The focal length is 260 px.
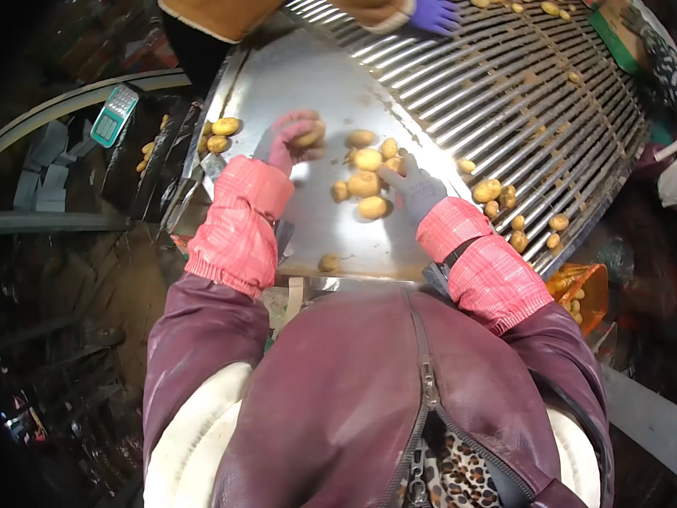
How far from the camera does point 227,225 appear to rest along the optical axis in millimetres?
301

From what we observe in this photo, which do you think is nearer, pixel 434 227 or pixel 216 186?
pixel 216 186

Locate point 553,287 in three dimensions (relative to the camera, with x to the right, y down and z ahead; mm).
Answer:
(699, 110, 631)

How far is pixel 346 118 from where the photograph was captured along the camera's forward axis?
474 millimetres

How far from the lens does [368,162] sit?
0.451 metres

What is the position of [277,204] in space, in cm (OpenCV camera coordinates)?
(-8.5, -6.9, 35.1)

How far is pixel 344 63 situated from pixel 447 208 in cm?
39.6

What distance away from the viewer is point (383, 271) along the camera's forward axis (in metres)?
0.479

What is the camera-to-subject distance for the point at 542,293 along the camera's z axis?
245 millimetres

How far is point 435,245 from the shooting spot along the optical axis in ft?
1.210

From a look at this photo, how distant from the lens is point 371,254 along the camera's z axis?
0.483 meters

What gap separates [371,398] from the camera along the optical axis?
0.438 ft

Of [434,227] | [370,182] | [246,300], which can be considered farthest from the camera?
[370,182]

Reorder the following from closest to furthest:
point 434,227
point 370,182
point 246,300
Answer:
1. point 246,300
2. point 434,227
3. point 370,182

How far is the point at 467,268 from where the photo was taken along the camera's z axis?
0.320 m

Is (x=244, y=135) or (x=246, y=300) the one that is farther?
(x=244, y=135)

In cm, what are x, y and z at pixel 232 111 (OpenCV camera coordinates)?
(-25.1, -32.5, 49.9)

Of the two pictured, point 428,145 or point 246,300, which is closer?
point 246,300

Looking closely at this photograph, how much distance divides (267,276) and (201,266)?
3.41 inches

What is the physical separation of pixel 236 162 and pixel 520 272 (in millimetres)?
402

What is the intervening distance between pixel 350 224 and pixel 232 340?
31.9cm

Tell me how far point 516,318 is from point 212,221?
0.409 metres

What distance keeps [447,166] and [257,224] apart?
373 mm
